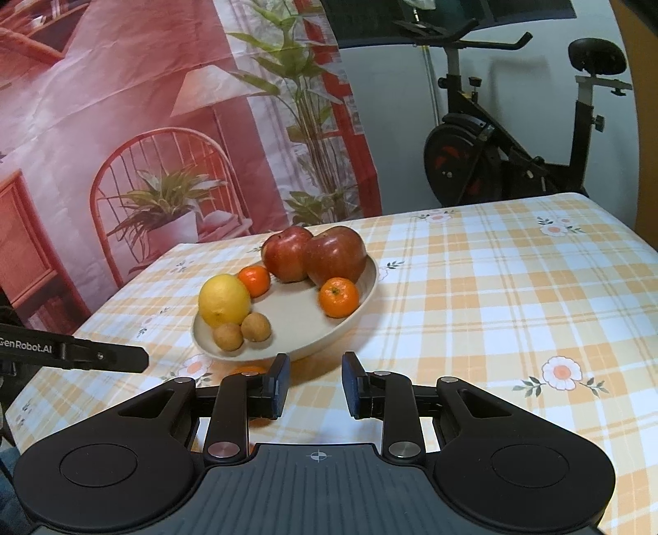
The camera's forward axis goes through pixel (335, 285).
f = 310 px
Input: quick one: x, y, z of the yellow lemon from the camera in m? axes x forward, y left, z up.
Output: [0.283, 0.086, -0.013]
